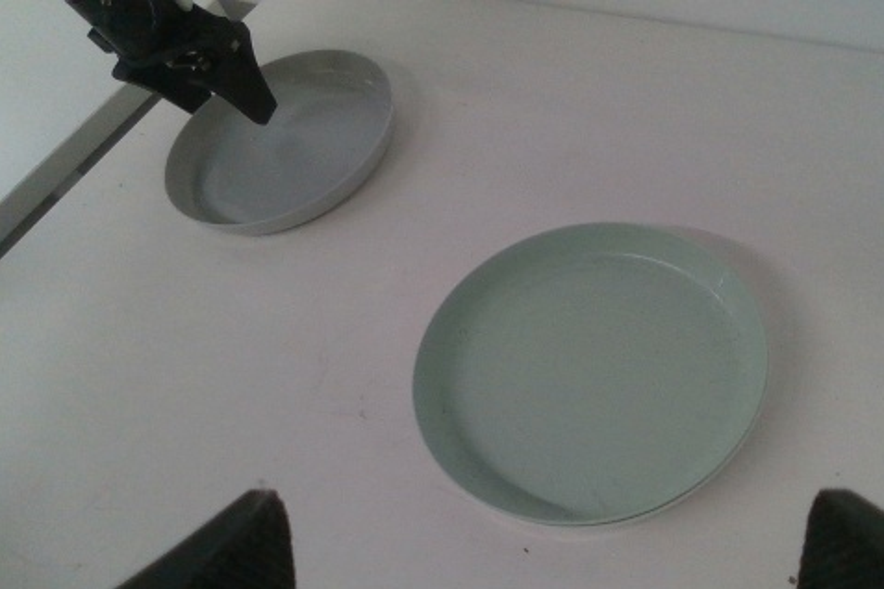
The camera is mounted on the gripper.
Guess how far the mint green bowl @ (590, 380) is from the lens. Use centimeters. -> 44.7 centimeters
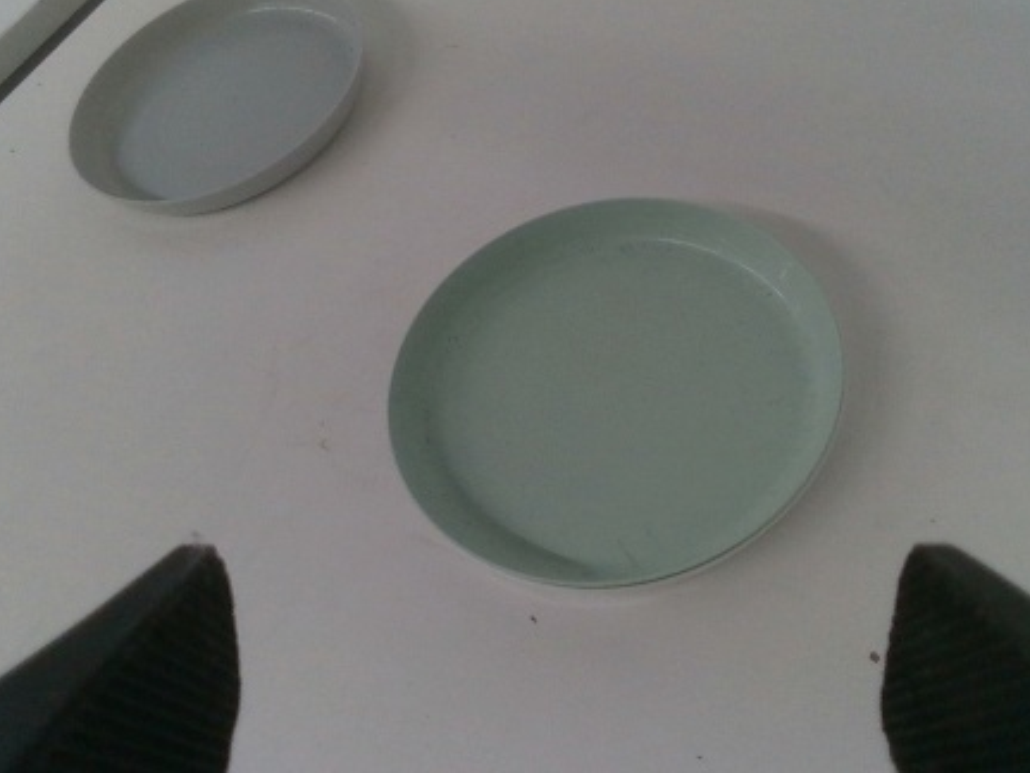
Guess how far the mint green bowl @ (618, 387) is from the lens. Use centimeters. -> 45.3 centimeters
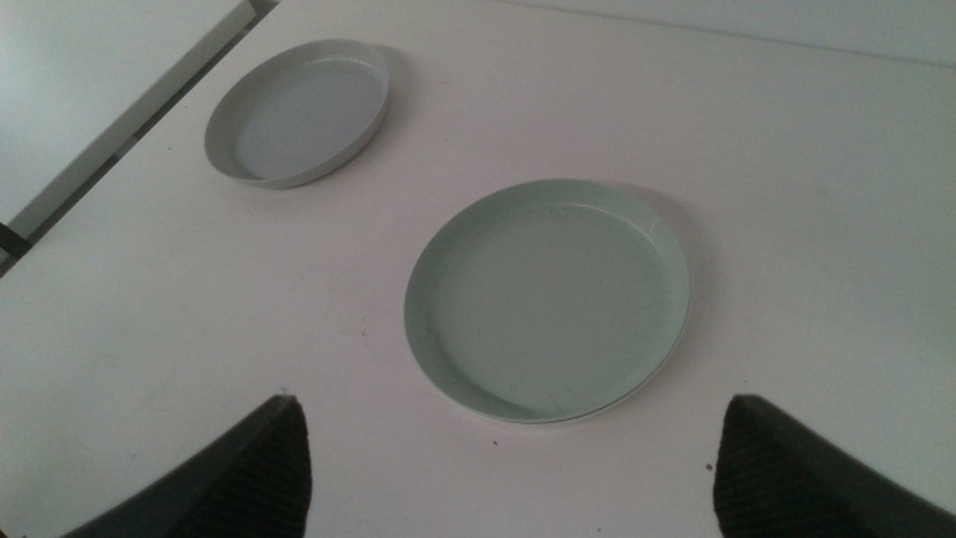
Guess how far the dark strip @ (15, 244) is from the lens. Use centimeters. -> 64.1 centimeters
